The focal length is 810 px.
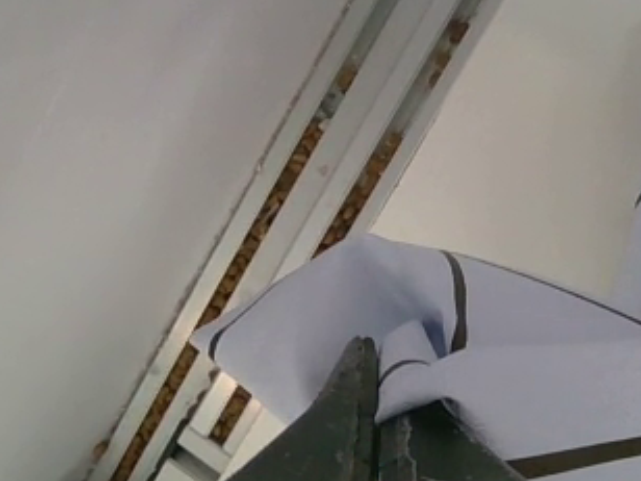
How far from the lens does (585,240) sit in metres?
0.29

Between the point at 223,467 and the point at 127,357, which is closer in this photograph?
the point at 223,467

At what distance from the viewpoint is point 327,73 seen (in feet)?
1.20

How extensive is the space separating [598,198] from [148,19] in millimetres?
164

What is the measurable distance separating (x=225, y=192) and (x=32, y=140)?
0.462 feet

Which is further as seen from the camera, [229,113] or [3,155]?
[229,113]

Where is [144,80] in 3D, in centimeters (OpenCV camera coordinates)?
(-5.5, -5.1, 26.4)

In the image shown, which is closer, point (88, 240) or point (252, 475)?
point (252, 475)

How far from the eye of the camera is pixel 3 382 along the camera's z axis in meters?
0.30

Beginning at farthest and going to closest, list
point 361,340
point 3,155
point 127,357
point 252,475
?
point 127,357 > point 3,155 > point 361,340 > point 252,475

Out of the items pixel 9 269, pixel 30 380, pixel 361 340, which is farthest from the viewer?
pixel 30 380

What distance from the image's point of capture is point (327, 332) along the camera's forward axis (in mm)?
172

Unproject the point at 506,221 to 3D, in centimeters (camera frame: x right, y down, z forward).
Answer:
(6.9, -0.7, 29.7)

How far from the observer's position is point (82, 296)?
312 mm

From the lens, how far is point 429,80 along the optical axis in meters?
0.32

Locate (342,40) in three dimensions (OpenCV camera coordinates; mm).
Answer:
(10, -88, 362)

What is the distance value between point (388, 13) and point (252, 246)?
0.12 m

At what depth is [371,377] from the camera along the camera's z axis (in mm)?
121

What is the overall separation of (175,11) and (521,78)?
124 millimetres

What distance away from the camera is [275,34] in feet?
1.06

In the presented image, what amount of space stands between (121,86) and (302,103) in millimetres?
130

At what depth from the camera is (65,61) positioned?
22.6cm

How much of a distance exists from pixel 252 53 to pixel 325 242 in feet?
0.27
